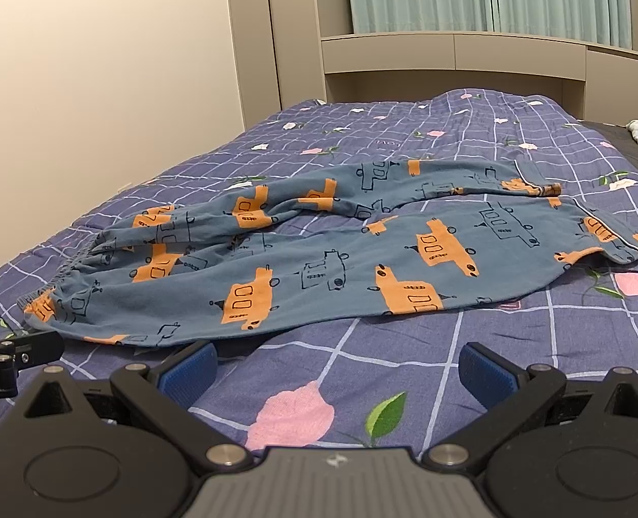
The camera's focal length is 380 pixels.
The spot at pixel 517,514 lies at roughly 3.8 centimeters from the camera.
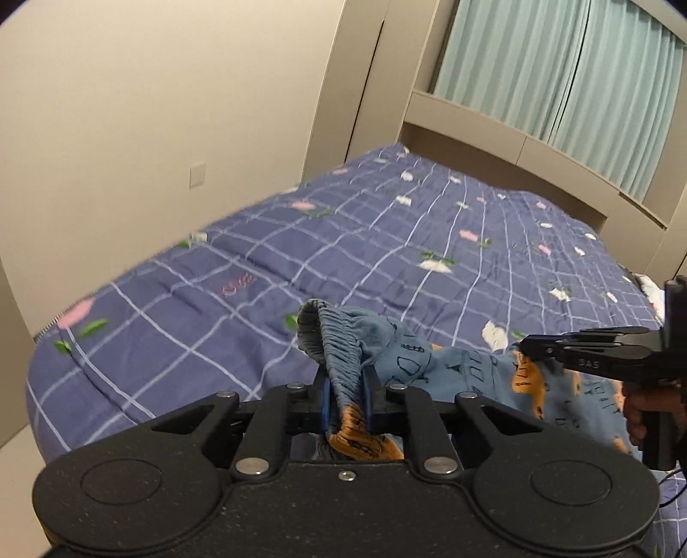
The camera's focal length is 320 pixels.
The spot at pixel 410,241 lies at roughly 51.4 centimeters from the camera.
